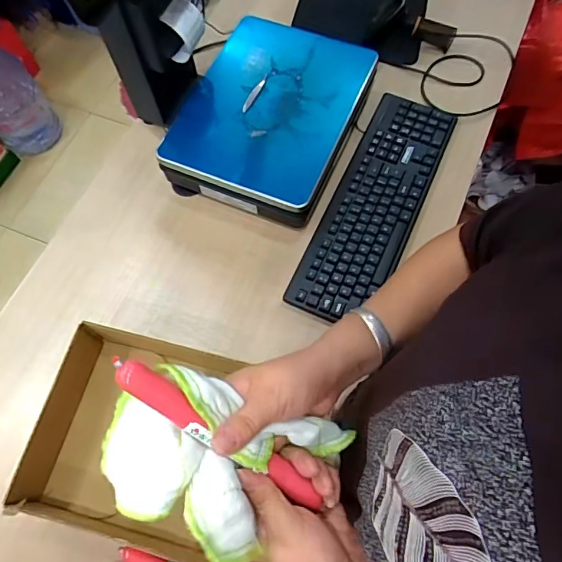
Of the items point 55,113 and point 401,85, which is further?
point 55,113

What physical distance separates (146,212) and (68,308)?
0.641 feet

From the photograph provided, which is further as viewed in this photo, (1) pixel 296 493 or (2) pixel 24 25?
(2) pixel 24 25

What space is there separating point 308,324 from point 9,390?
449mm

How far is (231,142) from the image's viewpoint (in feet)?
2.380

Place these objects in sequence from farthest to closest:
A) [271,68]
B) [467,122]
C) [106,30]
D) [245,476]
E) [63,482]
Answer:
[467,122] > [271,68] > [106,30] > [63,482] > [245,476]

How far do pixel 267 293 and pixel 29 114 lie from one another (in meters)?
1.615

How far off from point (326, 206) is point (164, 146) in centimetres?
27.5

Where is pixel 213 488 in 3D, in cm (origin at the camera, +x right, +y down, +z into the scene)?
(-4.9, 15.0, 33.4)

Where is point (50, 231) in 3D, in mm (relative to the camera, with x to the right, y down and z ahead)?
(-1002, -217, 2011)

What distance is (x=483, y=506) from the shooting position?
245mm

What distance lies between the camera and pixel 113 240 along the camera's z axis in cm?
73.0

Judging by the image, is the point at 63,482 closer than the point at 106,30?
Yes

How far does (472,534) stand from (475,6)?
1.333 meters

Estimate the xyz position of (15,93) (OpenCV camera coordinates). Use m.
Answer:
(-1.004, -0.707, 1.745)

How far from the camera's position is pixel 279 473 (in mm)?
368

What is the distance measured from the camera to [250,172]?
69.1 centimetres

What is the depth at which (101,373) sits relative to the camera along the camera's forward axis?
67.4cm

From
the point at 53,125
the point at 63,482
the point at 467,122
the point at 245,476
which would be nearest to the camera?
the point at 245,476

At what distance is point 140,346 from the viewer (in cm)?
66.1

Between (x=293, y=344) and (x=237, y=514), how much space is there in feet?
1.206

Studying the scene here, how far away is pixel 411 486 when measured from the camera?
288 millimetres

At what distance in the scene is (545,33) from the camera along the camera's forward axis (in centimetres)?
118.5
